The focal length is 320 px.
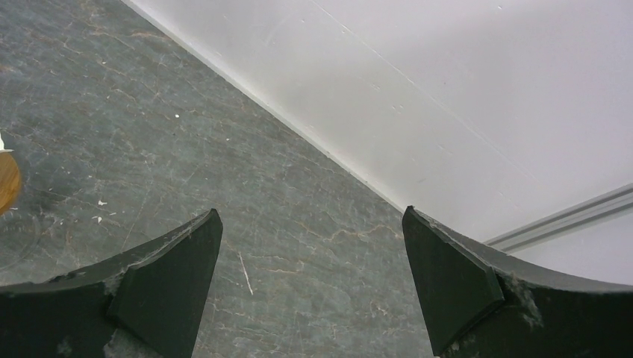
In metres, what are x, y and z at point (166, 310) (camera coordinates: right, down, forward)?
(-0.044, 0.039, 0.095)

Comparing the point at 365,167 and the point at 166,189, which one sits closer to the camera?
the point at 166,189

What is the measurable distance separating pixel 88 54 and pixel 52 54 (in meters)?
0.050

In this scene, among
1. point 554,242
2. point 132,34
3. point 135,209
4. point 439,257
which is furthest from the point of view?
point 132,34

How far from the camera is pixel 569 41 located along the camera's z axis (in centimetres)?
42.1

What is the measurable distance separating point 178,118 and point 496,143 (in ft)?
1.845

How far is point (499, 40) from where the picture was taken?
454 millimetres

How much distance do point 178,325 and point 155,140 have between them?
50.6cm

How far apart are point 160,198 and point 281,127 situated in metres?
0.287

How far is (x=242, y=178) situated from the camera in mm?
581

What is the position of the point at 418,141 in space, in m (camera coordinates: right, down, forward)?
(0.197, -0.074, 0.614)

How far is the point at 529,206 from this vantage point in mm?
598

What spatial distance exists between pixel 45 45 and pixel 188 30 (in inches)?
9.76

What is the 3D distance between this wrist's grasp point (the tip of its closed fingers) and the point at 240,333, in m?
0.380

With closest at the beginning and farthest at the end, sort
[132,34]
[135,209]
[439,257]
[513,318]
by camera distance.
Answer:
[513,318], [439,257], [135,209], [132,34]

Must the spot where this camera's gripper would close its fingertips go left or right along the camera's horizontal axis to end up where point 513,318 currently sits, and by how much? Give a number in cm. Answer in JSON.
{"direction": "right", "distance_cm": 4.4}

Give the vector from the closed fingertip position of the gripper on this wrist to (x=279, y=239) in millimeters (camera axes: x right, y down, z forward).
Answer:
(-59, 85, 405)

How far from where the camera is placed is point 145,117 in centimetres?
55.5

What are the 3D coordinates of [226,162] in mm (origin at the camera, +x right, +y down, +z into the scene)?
(-160, -32, 582)

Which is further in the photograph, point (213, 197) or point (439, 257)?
point (213, 197)

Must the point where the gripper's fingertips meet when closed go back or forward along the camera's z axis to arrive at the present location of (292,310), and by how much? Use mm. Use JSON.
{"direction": "forward", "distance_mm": 354}

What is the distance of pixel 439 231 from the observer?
0.110 metres

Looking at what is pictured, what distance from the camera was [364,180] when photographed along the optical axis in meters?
0.714

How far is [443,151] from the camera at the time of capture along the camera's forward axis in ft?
1.984

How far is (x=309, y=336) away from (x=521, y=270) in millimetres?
475

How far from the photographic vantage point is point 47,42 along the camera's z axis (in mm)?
543

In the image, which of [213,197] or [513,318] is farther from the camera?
[213,197]
